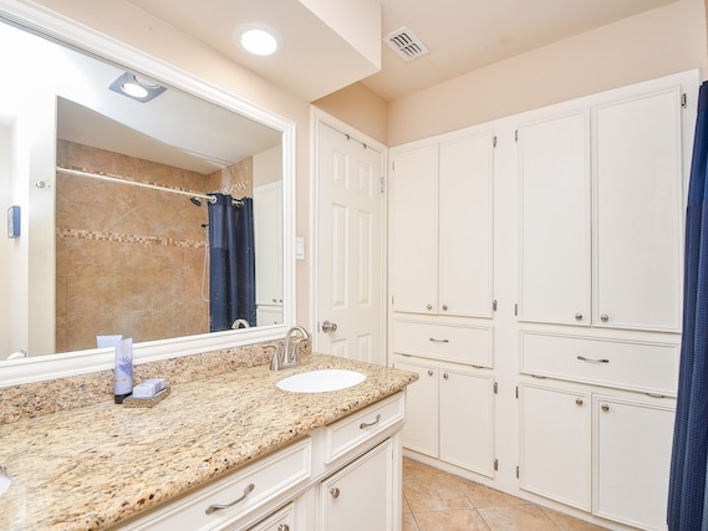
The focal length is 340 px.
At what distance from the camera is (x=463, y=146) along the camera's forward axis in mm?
2178

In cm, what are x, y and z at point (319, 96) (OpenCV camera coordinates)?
(-19, -93, 185)

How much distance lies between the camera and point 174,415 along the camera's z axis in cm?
100

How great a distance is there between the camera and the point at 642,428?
5.20 ft

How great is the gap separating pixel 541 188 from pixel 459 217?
0.50m

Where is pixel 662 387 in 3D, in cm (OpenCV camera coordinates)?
(145, 57, 155)

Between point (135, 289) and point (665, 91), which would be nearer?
point (135, 289)

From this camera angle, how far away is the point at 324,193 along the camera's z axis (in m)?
1.99

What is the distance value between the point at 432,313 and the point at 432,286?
187 millimetres

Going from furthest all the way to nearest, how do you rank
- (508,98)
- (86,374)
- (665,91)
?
(508,98) → (665,91) → (86,374)

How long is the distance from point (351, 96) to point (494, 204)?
1178mm

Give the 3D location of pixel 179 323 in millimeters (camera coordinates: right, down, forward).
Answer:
(-688, 231, 1354)

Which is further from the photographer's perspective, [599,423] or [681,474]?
[599,423]

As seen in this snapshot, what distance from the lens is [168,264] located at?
1359 millimetres

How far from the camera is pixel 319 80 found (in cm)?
169

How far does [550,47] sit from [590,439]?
7.17 ft

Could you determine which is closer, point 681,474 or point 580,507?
point 681,474

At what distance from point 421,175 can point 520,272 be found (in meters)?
0.94

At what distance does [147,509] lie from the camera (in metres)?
0.67

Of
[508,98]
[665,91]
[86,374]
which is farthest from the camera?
[508,98]

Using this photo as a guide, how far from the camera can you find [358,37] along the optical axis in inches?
58.5

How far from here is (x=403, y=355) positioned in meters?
2.43

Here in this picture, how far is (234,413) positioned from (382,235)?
5.61ft
